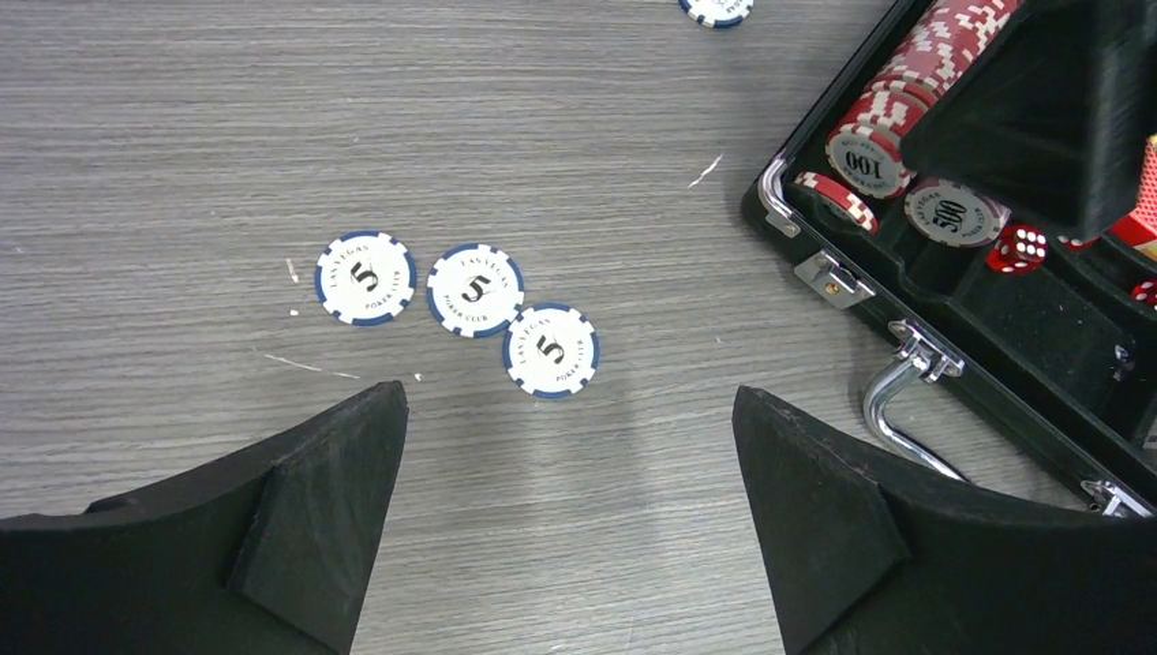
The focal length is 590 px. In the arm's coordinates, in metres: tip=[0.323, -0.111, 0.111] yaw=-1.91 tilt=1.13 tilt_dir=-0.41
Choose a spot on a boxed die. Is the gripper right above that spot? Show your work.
Boxed die: at (1018, 247)
Going straight down, the gripper lands at: (535, 433)
Error right in the picture ≈ 0.214 m
Error up in the picture ≈ 0.082 m
Picture right, in the arm's axes = (cos(yaw), sin(yaw)) = (cos(-1.91), sin(-1.91)) = (-0.333, -0.943)
Picture up, in the arm's axes = (-sin(yaw), cos(yaw)) = (0.943, -0.333)
Move = error right × picture right + error up × picture up = 0.214 × (-0.333, -0.943) + 0.082 × (0.943, -0.333) = (0.006, -0.229) m
New position = tip + move = (0.323, -0.111) + (0.006, -0.229) = (0.329, -0.340) m
Distance to move = √(0.006² + (-0.229)²) = 0.229 m
Lined up (within 0.02 m)? 0.229 ≥ 0.02, so no
